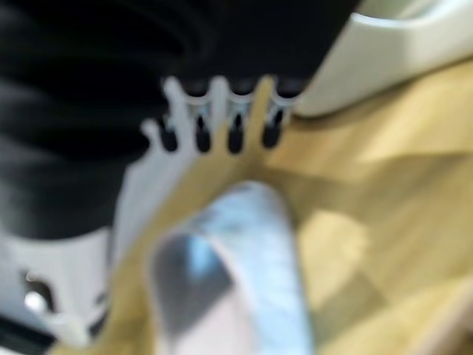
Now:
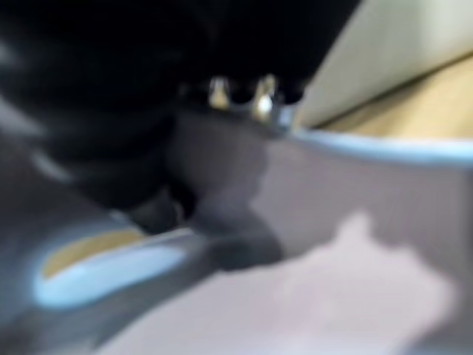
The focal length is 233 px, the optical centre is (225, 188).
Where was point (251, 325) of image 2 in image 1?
[295, 262]
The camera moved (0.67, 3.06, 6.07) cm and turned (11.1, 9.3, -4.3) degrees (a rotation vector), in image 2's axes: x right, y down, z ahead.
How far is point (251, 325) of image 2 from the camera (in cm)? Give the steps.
In image 1: (295, 262)
Lens distortion: small
Without the rotation = (295, 262) rotated by (-11.1, -9.3, 4.3) degrees = (252, 316)
Parallax in y = 316 - 325 = -9 px, too small to triangulate
Depth by eye ~ 8.6 cm
